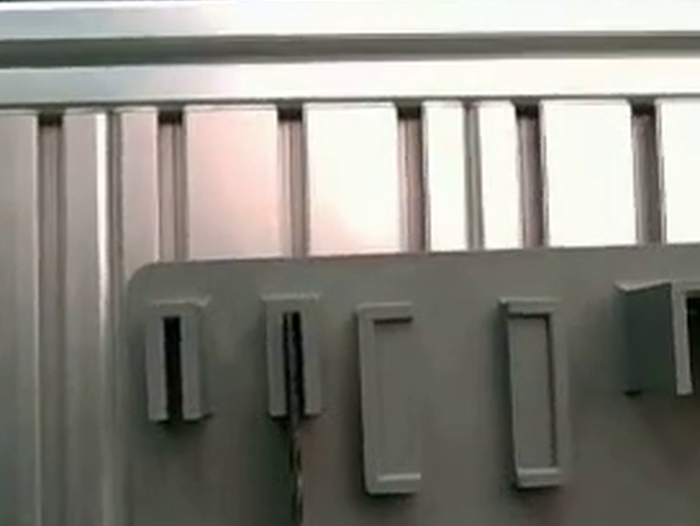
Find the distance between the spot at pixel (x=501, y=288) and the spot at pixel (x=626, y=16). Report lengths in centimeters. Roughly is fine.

Estimated: 10 cm.

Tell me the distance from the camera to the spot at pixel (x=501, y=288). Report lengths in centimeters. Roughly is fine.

Its depth is about 33 cm.

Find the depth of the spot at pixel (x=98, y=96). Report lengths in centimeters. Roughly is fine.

I'd estimate 33 cm.

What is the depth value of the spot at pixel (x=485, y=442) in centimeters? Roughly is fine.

33 cm, roughly.

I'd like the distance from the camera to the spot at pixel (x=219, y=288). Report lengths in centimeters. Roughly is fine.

The camera is 33 cm from the spot at pixel (x=219, y=288).

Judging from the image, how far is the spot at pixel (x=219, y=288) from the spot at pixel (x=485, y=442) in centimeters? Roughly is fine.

~10 cm

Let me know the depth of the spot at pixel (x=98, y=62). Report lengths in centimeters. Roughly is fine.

I'd estimate 34 cm.

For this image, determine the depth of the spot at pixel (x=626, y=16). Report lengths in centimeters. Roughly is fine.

Around 35 cm.

